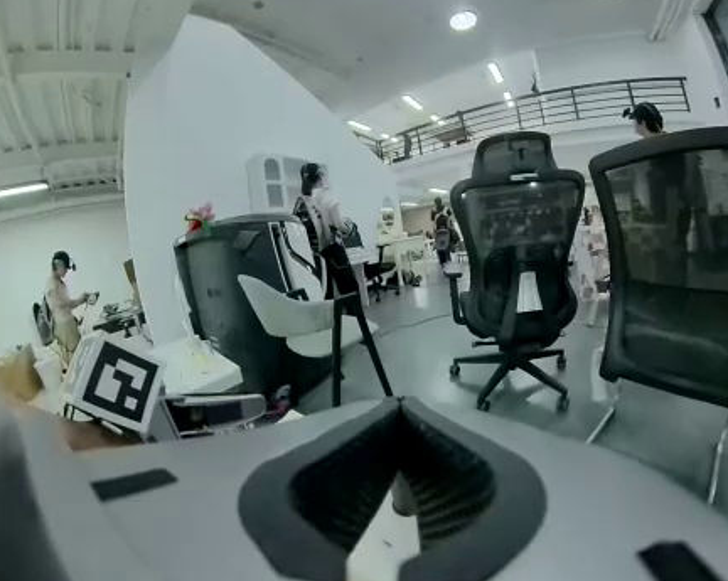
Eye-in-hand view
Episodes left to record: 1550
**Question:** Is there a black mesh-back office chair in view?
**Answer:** Yes, there is.

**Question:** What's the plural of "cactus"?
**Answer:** Cacti or cactuses

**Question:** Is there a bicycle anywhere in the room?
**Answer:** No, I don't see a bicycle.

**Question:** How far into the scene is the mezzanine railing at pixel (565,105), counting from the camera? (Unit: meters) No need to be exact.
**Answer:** 3.5

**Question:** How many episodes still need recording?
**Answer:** There are 1550 episodes left to record.

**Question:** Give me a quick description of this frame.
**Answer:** A wide-angle view from a gripper in a bright, high-ceilinged workspace, with office chairs, a black-and-white square marker on a box, a few people wearing head-mounted gear, and an upper level behind a dark railing.

